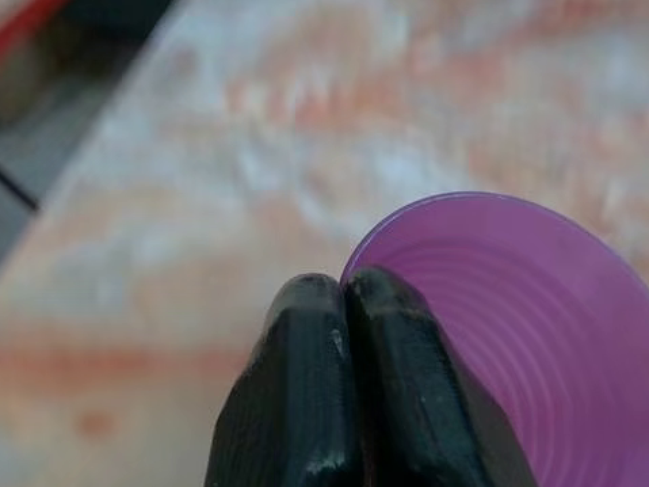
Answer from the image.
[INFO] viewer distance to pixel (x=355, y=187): 26 cm
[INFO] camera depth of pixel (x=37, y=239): 23 cm
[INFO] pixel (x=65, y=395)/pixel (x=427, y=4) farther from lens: Pixel (x=427, y=4)
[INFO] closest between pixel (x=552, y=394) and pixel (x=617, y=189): Pixel (x=552, y=394)
